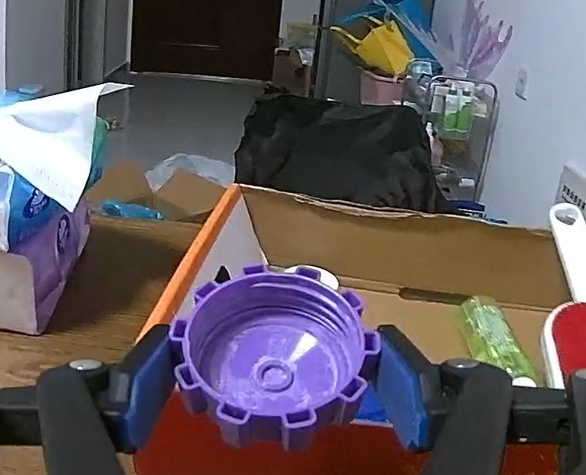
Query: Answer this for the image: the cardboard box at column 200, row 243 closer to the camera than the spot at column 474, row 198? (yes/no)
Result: Yes
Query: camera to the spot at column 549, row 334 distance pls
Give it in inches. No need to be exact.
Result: ~13in
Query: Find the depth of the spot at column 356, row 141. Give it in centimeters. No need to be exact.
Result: ~147cm
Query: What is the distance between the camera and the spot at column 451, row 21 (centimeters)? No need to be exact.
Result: ~244cm
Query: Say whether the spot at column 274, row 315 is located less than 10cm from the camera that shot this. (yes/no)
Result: No
